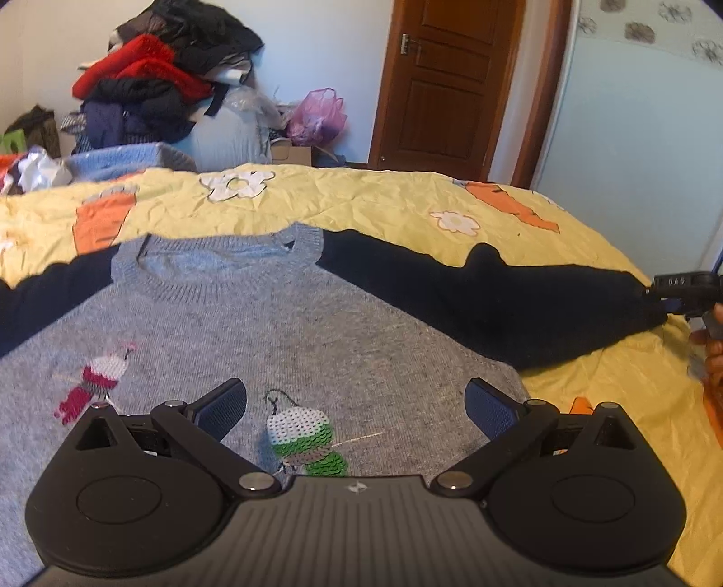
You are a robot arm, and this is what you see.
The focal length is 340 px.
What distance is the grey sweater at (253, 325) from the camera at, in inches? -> It's about 9.2 in away.
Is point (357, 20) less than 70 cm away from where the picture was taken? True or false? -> False.
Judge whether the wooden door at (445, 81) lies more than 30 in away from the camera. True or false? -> True.
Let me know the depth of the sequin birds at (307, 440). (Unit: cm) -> I'd estimate 16.8 cm.
